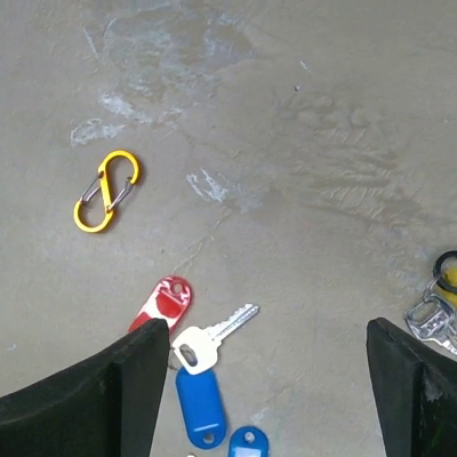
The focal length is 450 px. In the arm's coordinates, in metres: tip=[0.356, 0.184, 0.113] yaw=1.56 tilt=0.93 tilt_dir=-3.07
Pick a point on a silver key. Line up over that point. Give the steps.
Silver key: pixel (195, 347)
Where the gripper would land: (290, 313)
Error right in the image ≈ -0.053 m
Error up in the image ≈ -0.020 m
Image right, in the arm's axes = (cos(yaw), sin(yaw)) = (cos(1.56), sin(1.56)) = (0.011, 1.000)
Image up, in the arm's axes = (-sin(yaw), cos(yaw)) = (-1.000, 0.011)
Move = error right × image right + error up × image up = -0.053 × (0.011, 1.000) + (-0.020) × (-1.000, 0.011) = (0.019, -0.053) m
New position = tip + move = (0.356, 0.184) + (0.019, -0.053) = (0.375, 0.131) m
Length of the move = √(0.019² + (-0.053)²) = 0.056 m
Lined up before moving (within 0.02 m)? 0.056 ≥ 0.02, so no
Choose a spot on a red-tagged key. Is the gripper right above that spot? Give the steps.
Red-tagged key: pixel (169, 299)
Where the gripper would land: (290, 313)
Error right in the image ≈ -0.067 m
Error up in the image ≈ 0.007 m
Image right, in the arm's axes = (cos(yaw), sin(yaw)) = (cos(1.56), sin(1.56)) = (0.011, 1.000)
Image up, in the arm's axes = (-sin(yaw), cos(yaw)) = (-1.000, 0.011)
Move = error right × image right + error up × image up = -0.067 × (0.011, 1.000) + 0.007 × (-1.000, 0.011) = (-0.008, -0.067) m
New position = tip + move = (0.356, 0.184) + (-0.008, -0.067) = (0.348, 0.117) m
Length of the move = √((-0.008)² + (-0.067)²) = 0.067 m
Lined up (within 0.02 m)? 0.067 ≥ 0.02, so no
